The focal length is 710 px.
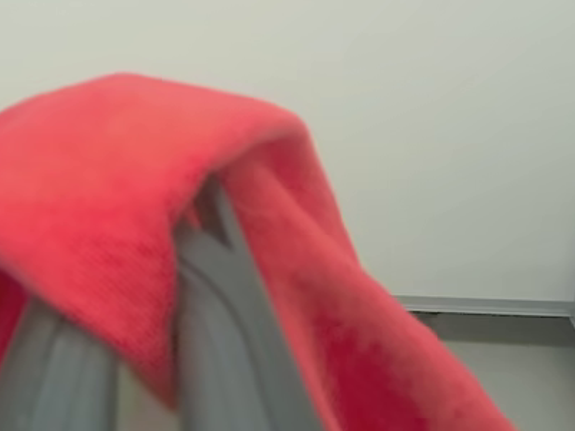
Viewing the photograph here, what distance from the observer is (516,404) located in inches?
32.04

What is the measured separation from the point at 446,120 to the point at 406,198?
0.312 ft

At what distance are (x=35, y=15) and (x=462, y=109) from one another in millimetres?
429

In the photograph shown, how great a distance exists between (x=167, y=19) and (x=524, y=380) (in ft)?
1.786

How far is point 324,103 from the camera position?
699 mm

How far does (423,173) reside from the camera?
74.0 centimetres

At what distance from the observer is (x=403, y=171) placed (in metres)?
0.739

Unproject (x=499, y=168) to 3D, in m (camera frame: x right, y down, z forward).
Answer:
(0.204, -0.049, 0.732)

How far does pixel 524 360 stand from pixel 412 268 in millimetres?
170

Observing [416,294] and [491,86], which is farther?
[416,294]

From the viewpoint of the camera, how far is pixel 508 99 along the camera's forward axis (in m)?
0.690

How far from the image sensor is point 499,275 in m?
0.808

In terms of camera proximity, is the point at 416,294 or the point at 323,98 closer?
the point at 323,98

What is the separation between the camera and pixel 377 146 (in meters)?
0.725

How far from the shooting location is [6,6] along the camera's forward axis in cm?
65.4

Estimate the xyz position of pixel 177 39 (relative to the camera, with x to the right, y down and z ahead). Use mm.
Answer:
(-107, -172, 668)

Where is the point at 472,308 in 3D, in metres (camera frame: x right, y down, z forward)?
(0.197, 0.097, 0.836)

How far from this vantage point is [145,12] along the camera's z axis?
65.2 cm

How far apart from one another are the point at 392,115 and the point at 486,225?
161 millimetres

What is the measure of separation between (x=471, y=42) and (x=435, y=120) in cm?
8.5
